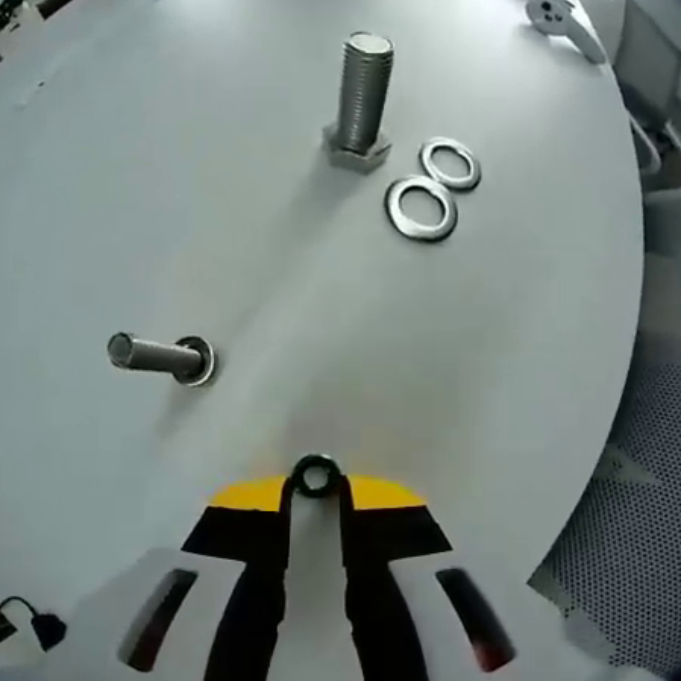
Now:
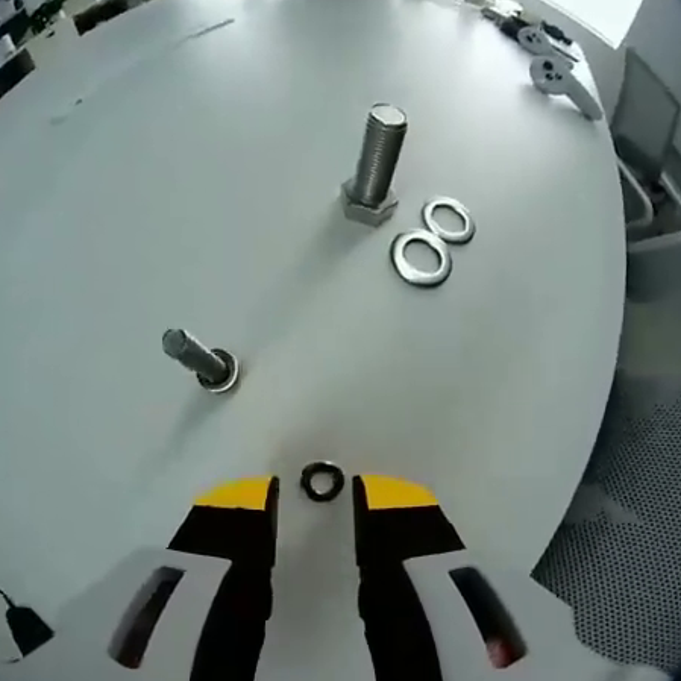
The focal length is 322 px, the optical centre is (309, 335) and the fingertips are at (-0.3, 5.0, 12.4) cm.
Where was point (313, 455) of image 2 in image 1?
[307, 447]
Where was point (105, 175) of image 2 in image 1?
[73, 157]
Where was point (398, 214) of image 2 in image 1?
[391, 159]
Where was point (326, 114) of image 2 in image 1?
[306, 56]
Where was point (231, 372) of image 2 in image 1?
[207, 362]
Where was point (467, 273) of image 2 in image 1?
[474, 224]
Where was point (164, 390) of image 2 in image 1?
[142, 388]
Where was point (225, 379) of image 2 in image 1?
[201, 371]
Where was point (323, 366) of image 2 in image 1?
[312, 343]
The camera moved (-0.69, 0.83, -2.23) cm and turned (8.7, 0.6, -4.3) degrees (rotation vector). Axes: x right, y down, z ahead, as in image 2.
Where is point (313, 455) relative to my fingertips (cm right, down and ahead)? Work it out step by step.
In image 1: (307, 447)
Lens distortion: small
With the camera's turn undone = (307, 447) rotated by (-8.7, -0.6, 4.3) degrees = (292, 505)
Parallax in y = 505 − 455 = 50 px
Pixels from centre = 505 − 335 = 170 px
Depth = (focal length × move down − pixels from centre × move ahead) / parallax = (322 × 0.83 − 170 × (-2.23)) / 50 = (267.26 − (-379.1)) / 50 = 646.36 / 50 = 12.9 cm
Right of the camera ≈ 0.1 cm
Down from the camera ≈ 5.1 cm
Offset = (right, down, depth) − fingertips = (0.1, 5.1, 12.9) − (-0.3, 5.0, 12.4) = (0.4, 0.1, 0.5) cm
Between the fingers? yes
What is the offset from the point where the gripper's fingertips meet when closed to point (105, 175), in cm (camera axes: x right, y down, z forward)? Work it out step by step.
In image 1: (73, 157)
Lens distortion: too large to triangulate
Depth by eye ≈ 18.9 cm
Right of the camera ≈ -15.8 cm
Down from the camera ≈ -12.4 cm
Offset = (right, down, depth) − fingertips = (-15.8, -12.4, 18.9) − (-0.3, 5.0, 12.4) = (-15.5, -17.4, 6.5) cm
Between the fingers? no
